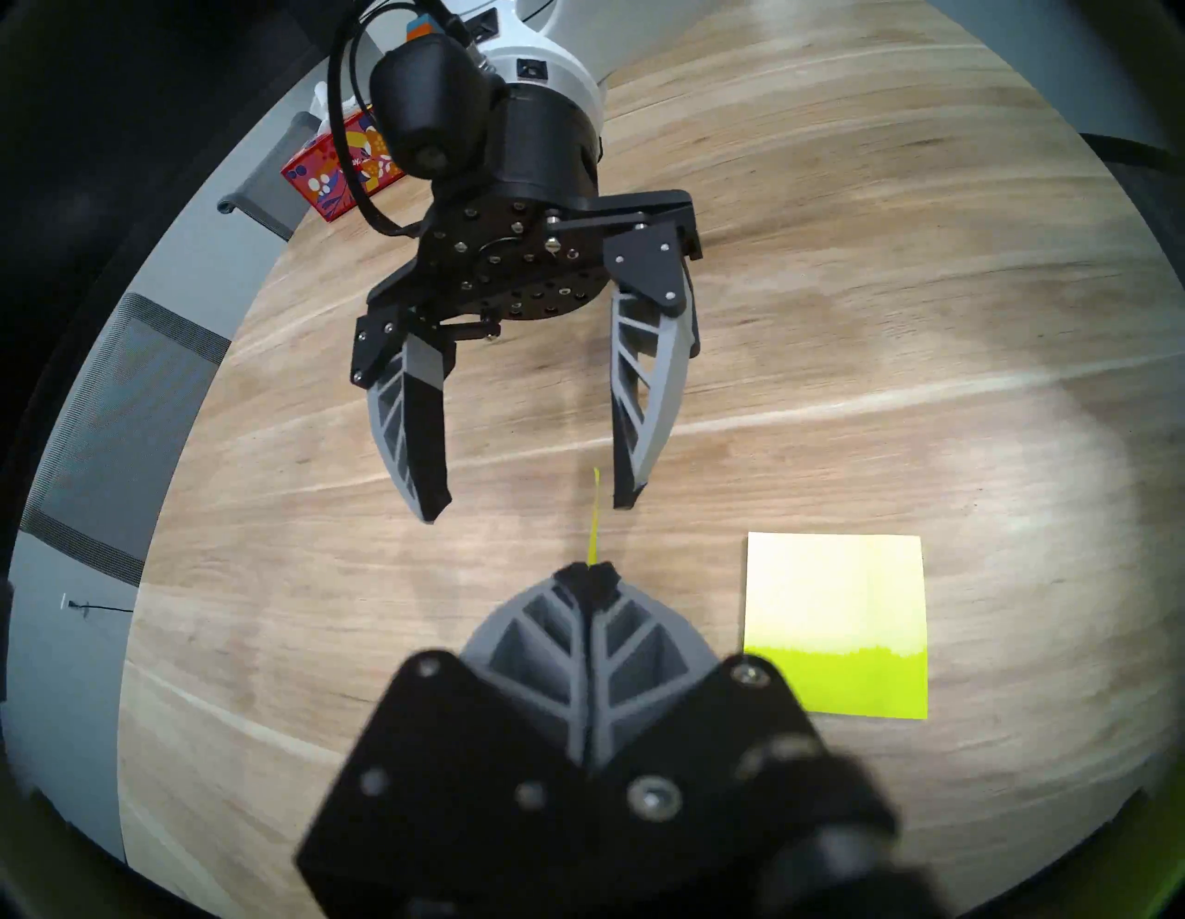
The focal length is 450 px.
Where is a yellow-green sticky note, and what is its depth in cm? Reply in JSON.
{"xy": [833, 604], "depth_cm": 18.7}
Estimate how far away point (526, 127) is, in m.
0.161
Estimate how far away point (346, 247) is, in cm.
62.5
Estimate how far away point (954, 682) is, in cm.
15.7
